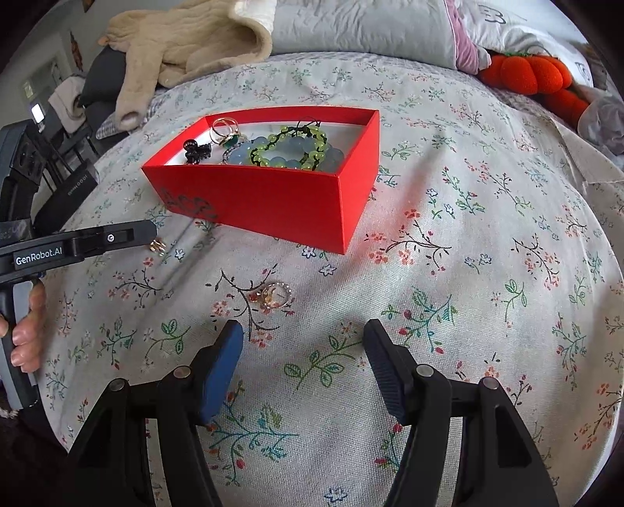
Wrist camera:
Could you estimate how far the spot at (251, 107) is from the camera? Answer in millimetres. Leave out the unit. 354
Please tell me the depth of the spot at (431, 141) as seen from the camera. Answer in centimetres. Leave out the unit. 20.5
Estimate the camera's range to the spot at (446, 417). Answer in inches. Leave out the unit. 2.0
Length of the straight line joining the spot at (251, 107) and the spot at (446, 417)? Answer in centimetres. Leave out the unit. 46.5
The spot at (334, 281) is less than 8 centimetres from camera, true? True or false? False
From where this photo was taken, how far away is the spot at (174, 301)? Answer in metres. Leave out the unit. 0.135
